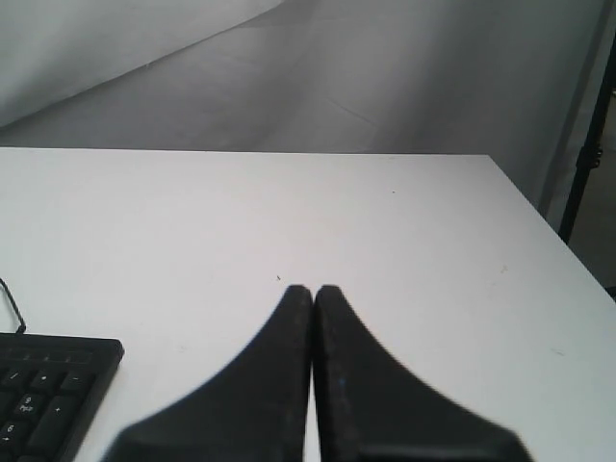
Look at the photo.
From the fingertips, the distance to the keyboard at (54, 377) comes to 0.26 meters.
